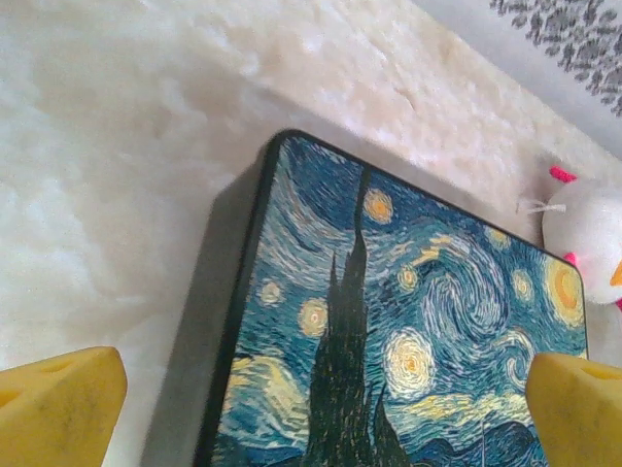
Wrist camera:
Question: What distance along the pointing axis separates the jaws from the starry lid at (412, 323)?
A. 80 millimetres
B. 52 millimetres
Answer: A

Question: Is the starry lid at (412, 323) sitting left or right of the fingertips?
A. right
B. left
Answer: A

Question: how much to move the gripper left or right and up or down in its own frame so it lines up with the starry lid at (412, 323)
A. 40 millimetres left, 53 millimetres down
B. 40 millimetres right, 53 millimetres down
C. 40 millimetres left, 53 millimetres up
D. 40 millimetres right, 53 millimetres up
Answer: B

